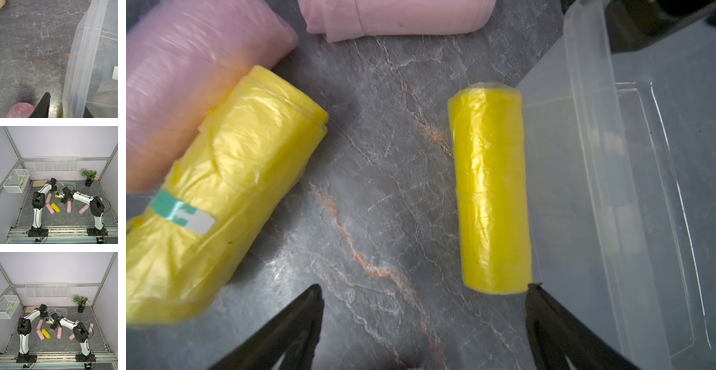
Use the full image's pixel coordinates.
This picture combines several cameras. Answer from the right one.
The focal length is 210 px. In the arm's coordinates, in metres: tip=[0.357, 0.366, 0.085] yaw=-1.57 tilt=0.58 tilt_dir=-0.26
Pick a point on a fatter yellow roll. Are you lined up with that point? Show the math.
Fatter yellow roll: at (221, 191)
Where the gripper would land: (407, 257)
Offset right in the image ≈ -0.104 m
Offset up in the image ≈ 0.045 m
Image right, in the arm's axes = (cos(yaw), sin(yaw)) = (cos(-1.57), sin(-1.57)) = (0.001, -1.000)
Image up, in the arm's axes = (-sin(yaw), cos(yaw)) = (1.000, 0.001)
Move = offset right × image right + offset up × image up = -0.104 × (0.001, -1.000) + 0.045 × (1.000, 0.001) = (0.045, 0.104) m
New position = tip + move = (0.357, 0.366) + (0.045, 0.104) = (0.402, 0.470) m
Distance to move = √(0.045² + 0.104²) = 0.113 m
Lined up (within 0.02 m)? 0.113 ≥ 0.02, so no
